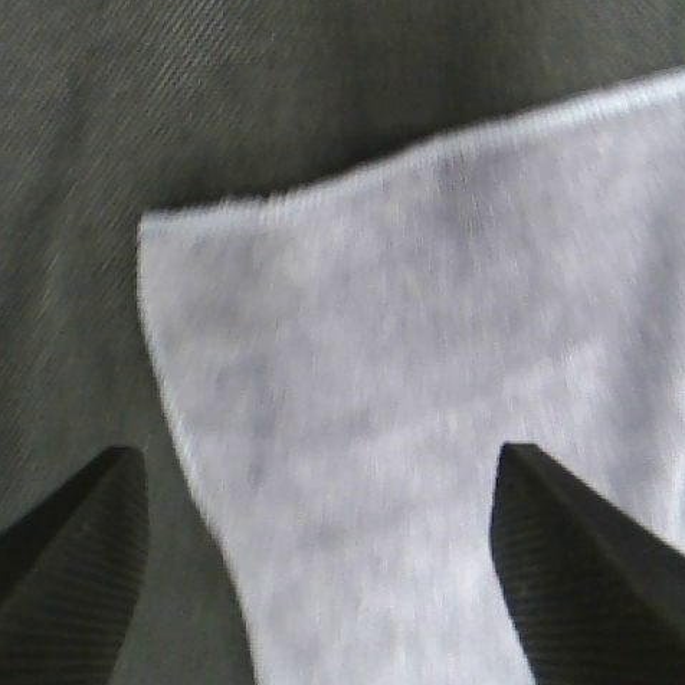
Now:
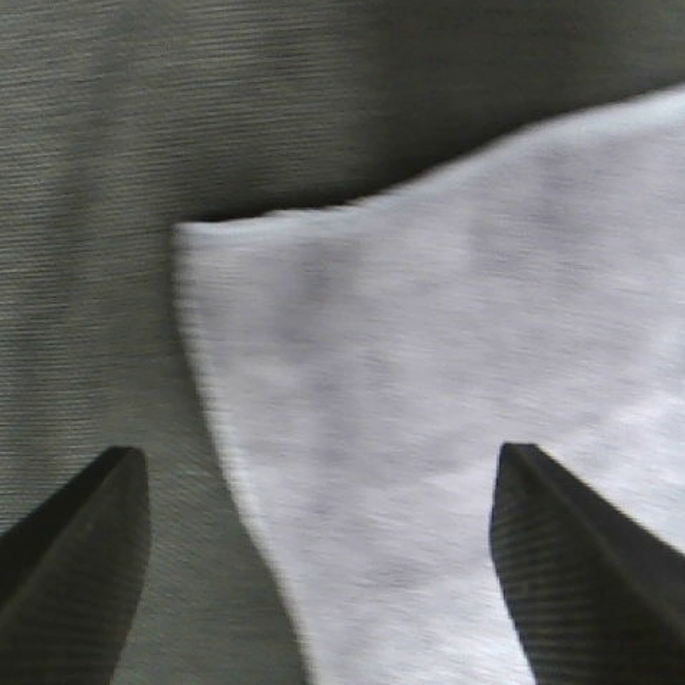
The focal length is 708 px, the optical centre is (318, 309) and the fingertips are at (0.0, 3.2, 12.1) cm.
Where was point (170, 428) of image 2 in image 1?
[125, 405]
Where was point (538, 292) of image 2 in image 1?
[439, 279]
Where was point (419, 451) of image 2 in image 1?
[340, 421]
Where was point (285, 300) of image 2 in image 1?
[228, 283]
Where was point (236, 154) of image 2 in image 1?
[190, 153]
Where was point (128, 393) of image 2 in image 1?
[89, 374]
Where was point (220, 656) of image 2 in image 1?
[167, 624]
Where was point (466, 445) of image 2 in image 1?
[379, 416]
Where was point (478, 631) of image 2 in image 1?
[393, 586]
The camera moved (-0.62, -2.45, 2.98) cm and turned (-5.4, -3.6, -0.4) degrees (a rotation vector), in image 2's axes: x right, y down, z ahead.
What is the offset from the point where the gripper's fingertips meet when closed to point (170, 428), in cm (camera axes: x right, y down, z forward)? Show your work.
Same point in image 1: (125, 405)
Lens distortion: small
Corrected for the turn = (125, 405) rotated by (5.4, 3.6, 0.4) degrees = (173, 336)
Disparity in y = 336 − 428 = -92 px
Pixels from centre = 336 − 309 = 27 px
Depth = (focal length × move down − pixels from centre × move ahead) / disparity = (708 × (-2.45) − 27 × 2.98) / (-92) = (-1734.6 − 80.46) / (-92) = -1815.06 / (-92) = 19.7 cm
Right of the camera = (x − centre x) × depth / focal length = (170 − 318) × 19.7 / 708 = -4.1 cm
Down from the camera = (y − centre y) × depth / focal length = (428 − 309) × 19.7 / 708 = 3.3 cm
Offset = (right, down, depth) − fingertips = (-4.1, 3.3, 19.7) − (0.0, 3.2, 12.1) = (-4.1, 0.1, 7.6) cm
Would the fingertips close on that exact spot? no
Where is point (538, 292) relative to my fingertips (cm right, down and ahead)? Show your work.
Same point in image 1: (439, 279)
Lens distortion: small
Corrected for the turn = (439, 279) rotated by (5.4, 3.6, 0.4) degrees = (487, 212)
Disparity in y = 212 − 292 = -80 px
Pixels from centre = 212 − 309 = -97 px
Depth = (focal length × move down − pixels from centre × move ahead) / disparity = (708 × (-2.45) − (-97) × 2.98) / (-80) = (-1734.6 − (-289.06)) / (-80) = -1445.54 / (-80) = 18.1 cm
Right of the camera = (x − centre x) × depth / focal length = (538 − 318) × 18.1 / 708 = 5.6 cm
Down from the camera = (y − centre y) × depth / focal length = (292 − 309) × 18.1 / 708 = -0.4 cm
Offset = (right, down, depth) − fingertips = (5.6, -0.4, 18.1) − (0.0, 3.2, 12.1) = (5.6, -3.6, 6.0) cm
Would the fingertips close on that exact spot? no
